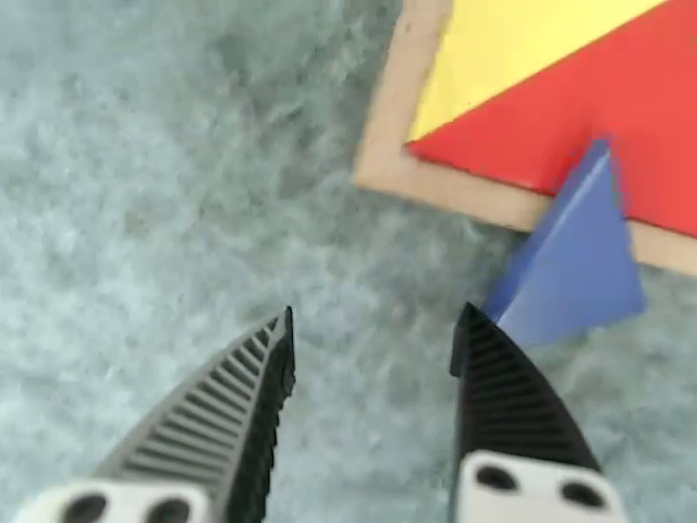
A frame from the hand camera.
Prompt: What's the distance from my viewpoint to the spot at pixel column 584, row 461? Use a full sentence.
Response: In camera coordinates, the spot at pixel column 584, row 461 has a depth of 0.078 m.

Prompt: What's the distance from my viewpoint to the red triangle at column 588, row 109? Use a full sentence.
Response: In camera coordinates, the red triangle at column 588, row 109 has a depth of 0.115 m.

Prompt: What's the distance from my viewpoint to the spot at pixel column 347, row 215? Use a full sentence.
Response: In camera coordinates, the spot at pixel column 347, row 215 has a depth of 0.132 m.

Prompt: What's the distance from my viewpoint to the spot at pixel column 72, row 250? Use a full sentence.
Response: In camera coordinates, the spot at pixel column 72, row 250 has a depth of 0.136 m.

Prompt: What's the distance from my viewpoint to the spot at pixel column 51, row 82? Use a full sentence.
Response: In camera coordinates, the spot at pixel column 51, row 82 has a depth of 0.122 m.

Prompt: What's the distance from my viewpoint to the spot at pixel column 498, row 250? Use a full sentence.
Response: In camera coordinates, the spot at pixel column 498, row 250 has a depth of 0.136 m.

